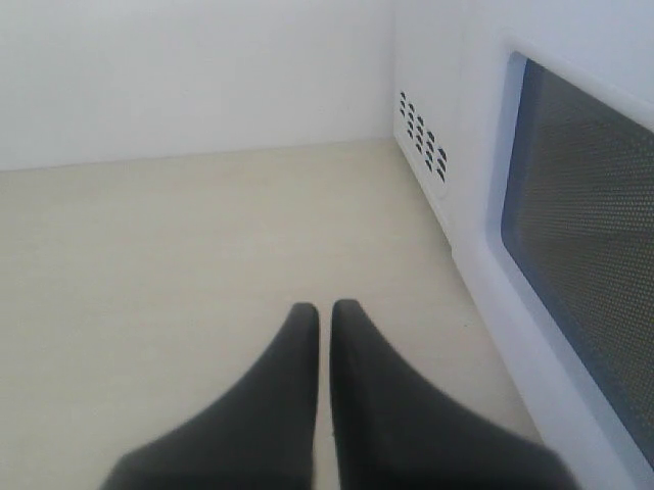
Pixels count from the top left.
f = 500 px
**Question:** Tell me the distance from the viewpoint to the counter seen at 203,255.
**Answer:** Approximately 47.3 centimeters

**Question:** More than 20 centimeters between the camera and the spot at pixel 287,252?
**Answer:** Yes

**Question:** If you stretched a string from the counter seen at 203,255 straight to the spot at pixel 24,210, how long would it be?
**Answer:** Approximately 23.2 centimeters

